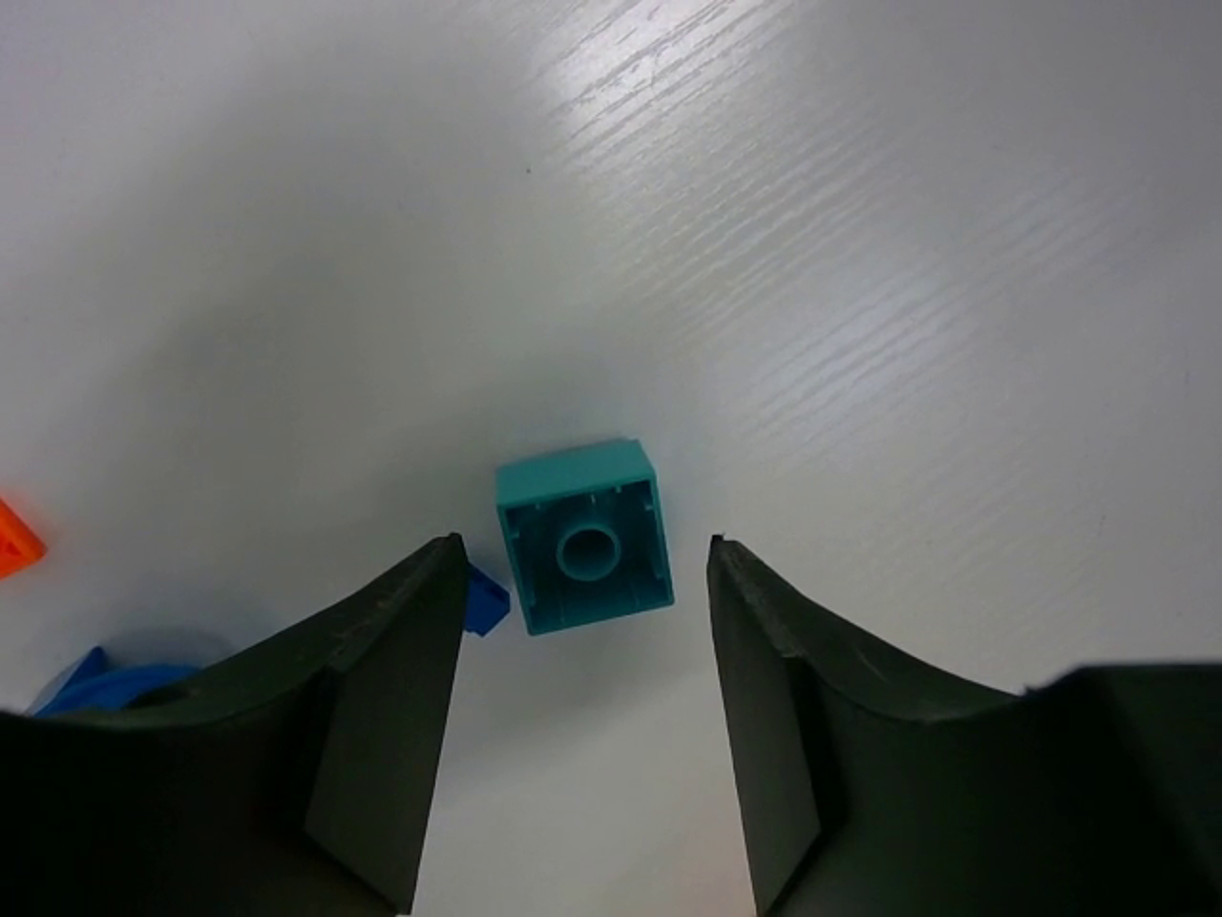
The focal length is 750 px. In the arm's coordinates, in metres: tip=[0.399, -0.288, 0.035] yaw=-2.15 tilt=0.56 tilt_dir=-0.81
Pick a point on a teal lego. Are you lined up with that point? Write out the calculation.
Teal lego: pixel (585, 537)
Where the gripper would land: (581, 542)
Gap right in the picture ≈ 0.001 m
Gap up in the picture ≈ 0.000 m
Picture right, in the arm's axes = (cos(yaw), sin(yaw)) = (cos(-2.15), sin(-2.15)) = (-0.547, -0.837)
Picture up, in the arm's axes = (-sin(yaw), cos(yaw)) = (0.837, -0.547)
Move = gap right × picture right + gap up × picture up = 0.001 × (-0.547, -0.837) + 0.000 × (0.837, -0.547) = (-0.001, -0.001) m
Target = tip + move = (0.399, -0.288) + (-0.001, -0.001) = (0.398, -0.289) m
Distance to move = √((-0.001)² + (-0.001)²) = 0.001 m
Lined up (within 0.02 m)? 0.001 < 0.02, so yes
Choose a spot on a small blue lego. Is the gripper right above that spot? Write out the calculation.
Small blue lego: pixel (487, 597)
Where the gripper would land: (581, 542)
Gap right in the picture ≈ -0.020 m
Gap up in the picture ≈ -0.019 m
Picture right, in the arm's axes = (cos(yaw), sin(yaw)) = (cos(-2.15), sin(-2.15)) = (-0.547, -0.837)
Picture up, in the arm's axes = (-sin(yaw), cos(yaw)) = (0.837, -0.547)
Move = gap right × picture right + gap up × picture up = -0.020 × (-0.547, -0.837) + (-0.019) × (0.837, -0.547) = (-0.005, 0.027) m
Target = tip + move = (0.399, -0.288) + (-0.005, 0.027) = (0.394, -0.261) m
Distance to move = √((-0.005)² + 0.027²) = 0.027 m
Lined up (within 0.02 m)? 0.027 ≥ 0.02, so no
